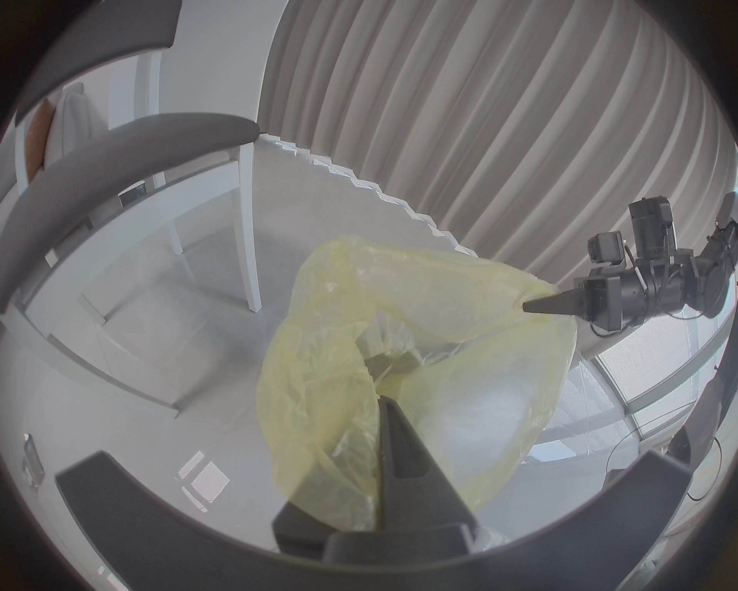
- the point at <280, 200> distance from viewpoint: 85.4 cm
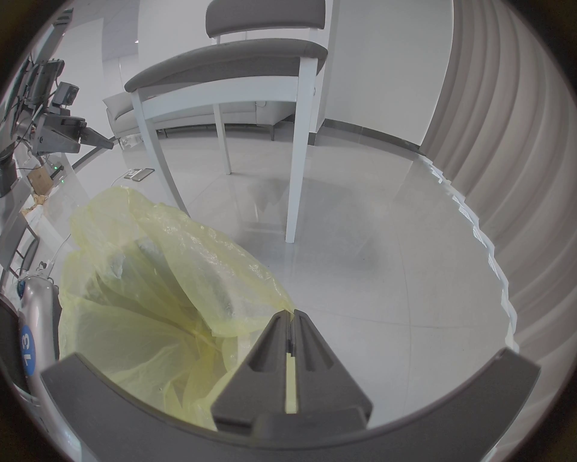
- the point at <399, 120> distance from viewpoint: 120.0 cm
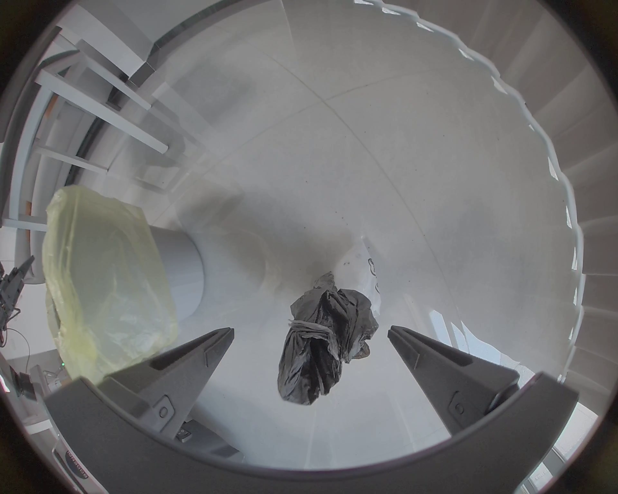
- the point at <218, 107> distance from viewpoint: 30.3 cm
